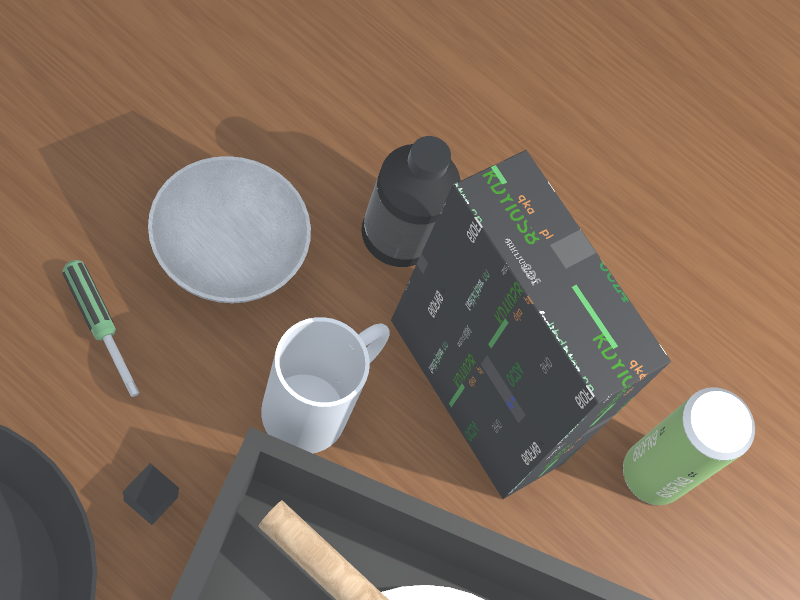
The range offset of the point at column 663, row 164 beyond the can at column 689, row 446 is 23.9 centimeters.
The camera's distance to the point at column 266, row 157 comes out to 107.7 centimeters.
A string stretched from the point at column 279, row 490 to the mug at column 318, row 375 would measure 9.4 centimeters.
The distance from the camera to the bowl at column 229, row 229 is 104.1 centimeters.
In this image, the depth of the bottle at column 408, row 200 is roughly 97.1 centimeters.
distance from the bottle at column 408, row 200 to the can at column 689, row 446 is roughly 27.0 centimeters
